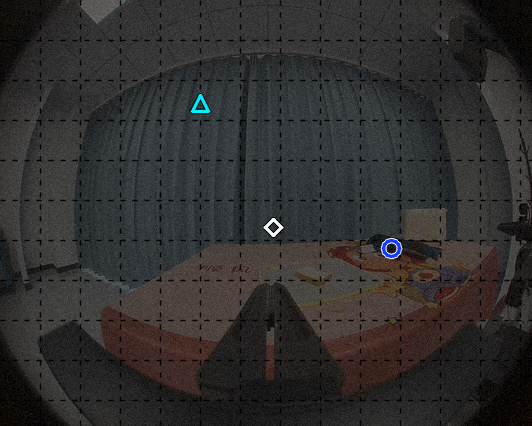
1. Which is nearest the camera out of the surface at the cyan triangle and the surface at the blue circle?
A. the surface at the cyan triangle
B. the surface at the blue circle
B. the surface at the blue circle
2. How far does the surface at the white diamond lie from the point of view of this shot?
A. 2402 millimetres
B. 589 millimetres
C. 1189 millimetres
C. 1189 millimetres
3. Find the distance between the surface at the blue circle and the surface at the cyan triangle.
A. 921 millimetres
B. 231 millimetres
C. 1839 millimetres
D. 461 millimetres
C. 1839 millimetres
